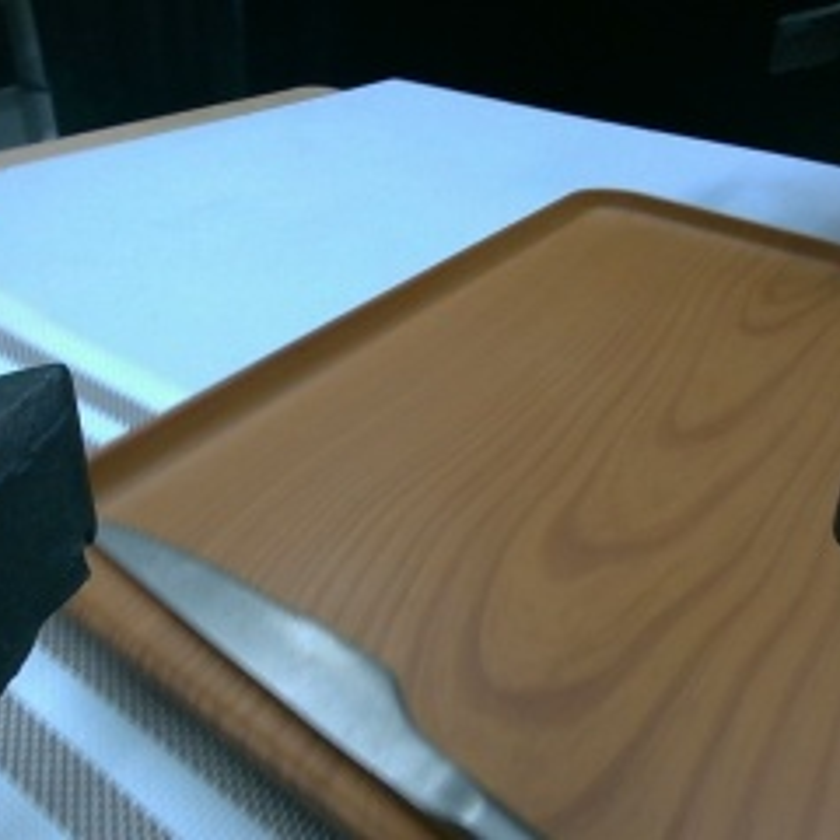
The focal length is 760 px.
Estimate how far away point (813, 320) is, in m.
0.338
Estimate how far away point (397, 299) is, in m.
0.309
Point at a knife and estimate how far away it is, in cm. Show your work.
Position in the image: (309, 666)
Endpoints: (295, 709), (348, 644)
Size in the image = √((348 - 295)² + (709 - 644)²) = 84 px
Actual size ≈ 1.9 cm
Distance = focal length · actual size / size in the image = 760 · 1.9 / 84 = 17.2 cm
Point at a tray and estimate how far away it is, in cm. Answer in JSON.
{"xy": [516, 474], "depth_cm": 23.4}
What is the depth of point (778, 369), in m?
0.301
